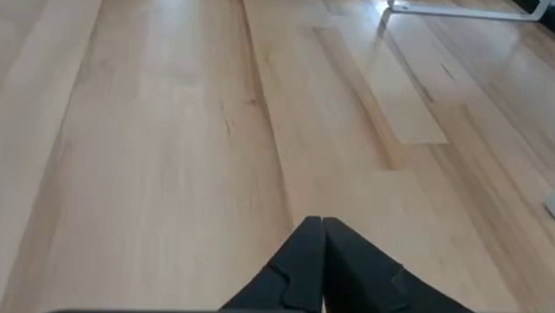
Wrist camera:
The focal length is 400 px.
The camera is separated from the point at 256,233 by 218 millimetres.
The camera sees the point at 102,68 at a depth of 309 millimetres.
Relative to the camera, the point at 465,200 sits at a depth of 255 millimetres.
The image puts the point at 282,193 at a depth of 241 millimetres.
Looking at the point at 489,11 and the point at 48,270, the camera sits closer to the point at 48,270.
